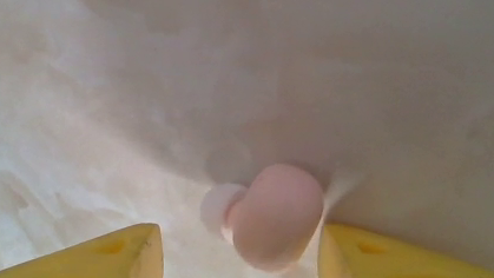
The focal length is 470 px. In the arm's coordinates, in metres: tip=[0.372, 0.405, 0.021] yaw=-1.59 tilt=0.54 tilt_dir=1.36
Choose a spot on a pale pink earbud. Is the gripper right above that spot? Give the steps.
Pale pink earbud: at (269, 219)
Spot straight below the gripper: (242, 246)
Offset right in the picture ≈ 0.007 m
Offset up in the picture ≈ 0.010 m
Picture right, in the arm's axes = (cos(yaw), sin(yaw)) = (cos(-1.59), sin(-1.59)) = (-0.019, -1.000)
Picture up, in the arm's axes = (-sin(yaw), cos(yaw)) = (1.000, -0.019)
Move = offset right · picture right + offset up · picture up = 0.007 · (-0.019, -1.000) + 0.010 · (1.000, -0.019) = (0.010, -0.007) m
Target = tip + move = (0.372, 0.405) + (0.010, -0.007) = (0.382, 0.398) m
Length of the move = √(0.010² + (-0.007)²) = 0.012 m
Lined up (within 0.02 m)? 0.012 < 0.02, so yes
